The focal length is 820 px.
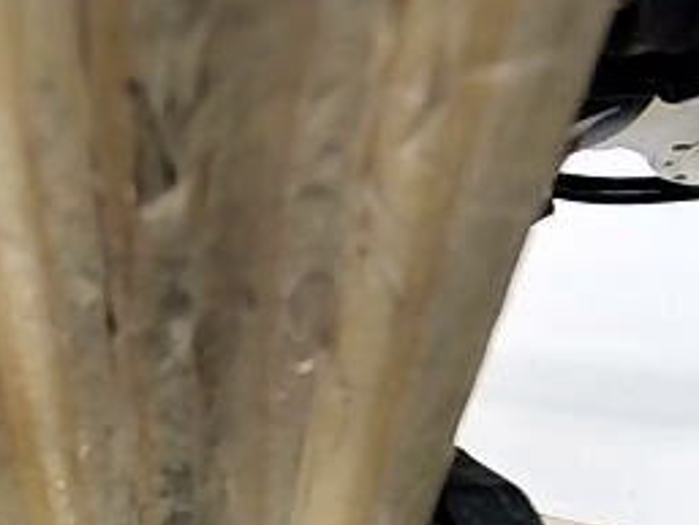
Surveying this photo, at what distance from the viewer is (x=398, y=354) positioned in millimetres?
56

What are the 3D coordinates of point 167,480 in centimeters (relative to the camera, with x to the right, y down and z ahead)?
(-1.3, 1.5, 5.5)

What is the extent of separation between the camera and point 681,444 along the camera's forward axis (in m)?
0.395

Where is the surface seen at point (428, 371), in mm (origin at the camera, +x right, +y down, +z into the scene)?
(5, 7, 58)

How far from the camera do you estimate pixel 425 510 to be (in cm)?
6.5

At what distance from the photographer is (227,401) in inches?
2.13

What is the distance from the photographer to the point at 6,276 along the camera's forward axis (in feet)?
0.158

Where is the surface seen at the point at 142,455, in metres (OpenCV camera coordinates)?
(-0.014, 0.013, 0.054)

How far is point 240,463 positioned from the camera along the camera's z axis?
0.056 metres

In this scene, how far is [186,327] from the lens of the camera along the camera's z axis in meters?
0.051

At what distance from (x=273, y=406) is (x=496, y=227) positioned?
0.018 m

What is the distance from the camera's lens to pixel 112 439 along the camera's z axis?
5.3cm

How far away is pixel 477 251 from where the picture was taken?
0.180 ft
